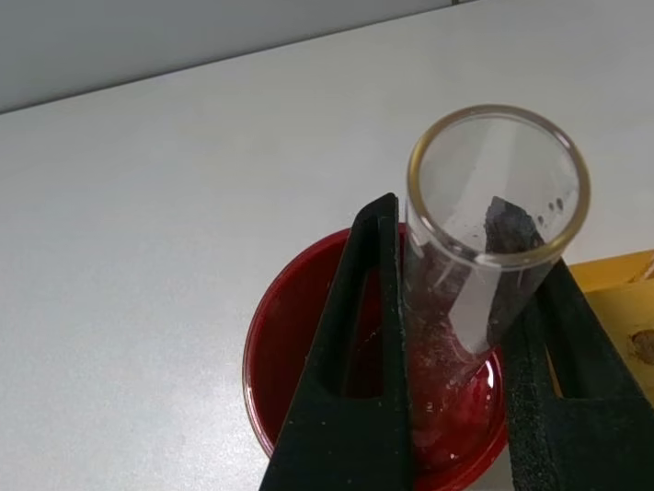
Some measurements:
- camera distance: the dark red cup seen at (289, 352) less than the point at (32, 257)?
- yep
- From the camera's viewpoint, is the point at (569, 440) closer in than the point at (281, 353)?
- yep
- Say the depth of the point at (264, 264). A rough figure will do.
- roughly 12 inches
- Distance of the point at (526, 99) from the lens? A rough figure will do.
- roughly 11 inches
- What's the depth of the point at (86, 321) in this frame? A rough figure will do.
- roughly 12 inches
